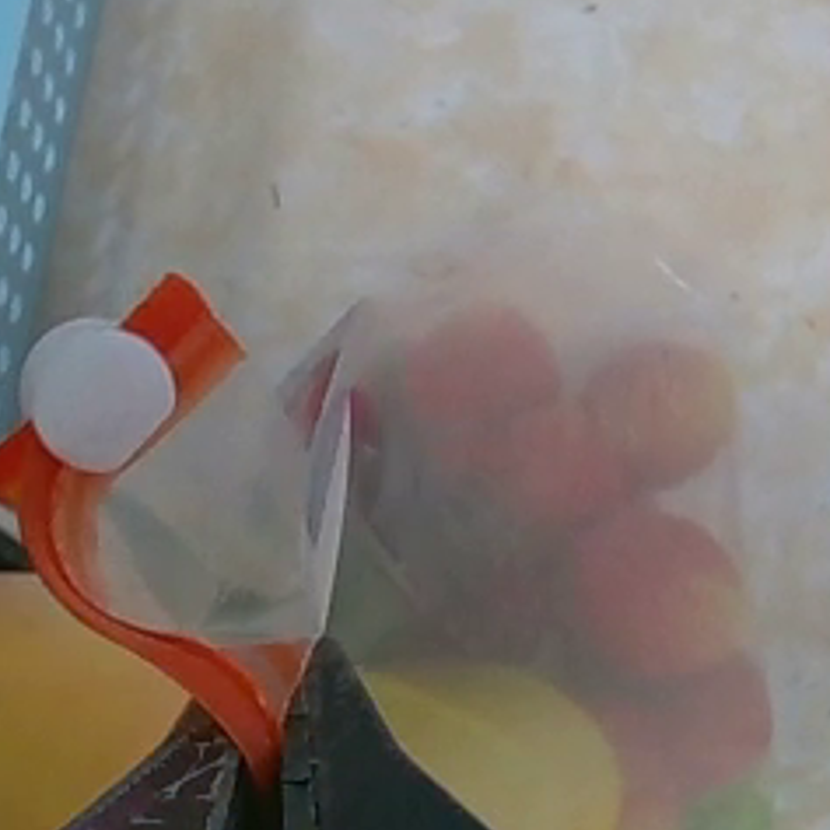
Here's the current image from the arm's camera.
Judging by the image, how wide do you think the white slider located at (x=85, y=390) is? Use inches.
0.6 inches
